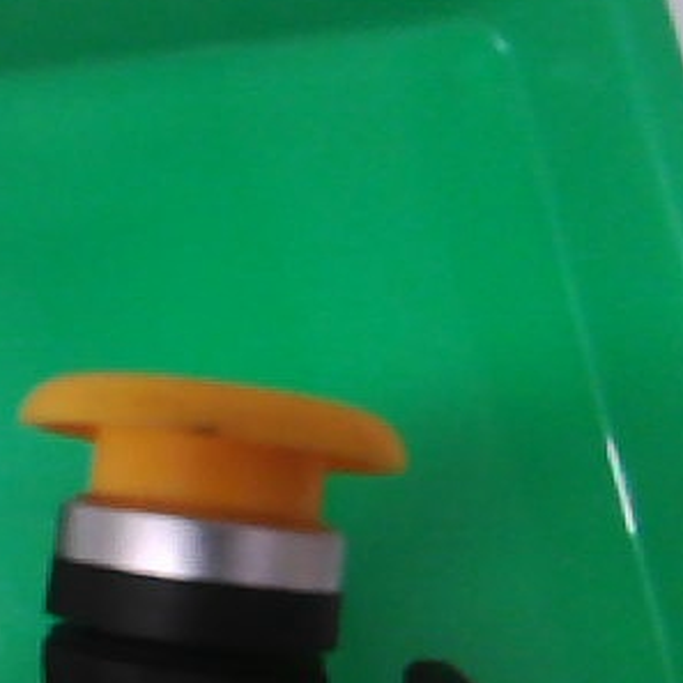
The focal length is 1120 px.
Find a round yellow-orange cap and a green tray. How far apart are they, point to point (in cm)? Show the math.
Round yellow-orange cap: at (187, 444), depth: about 10.5 cm
Green tray: at (392, 171), depth: about 23.9 cm
Offset across the image: about 7.3 cm
Depth offset = 23.9 - 10.5 = 13.4 cm
Straight-line distance = sqrt(offset across the image^2 + depth offset^2) = sqrt(7.3^2 + 13.4^2) = 15.3 cm
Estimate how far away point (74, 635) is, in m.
0.106
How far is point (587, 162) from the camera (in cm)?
23.5
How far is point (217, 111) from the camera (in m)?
0.234
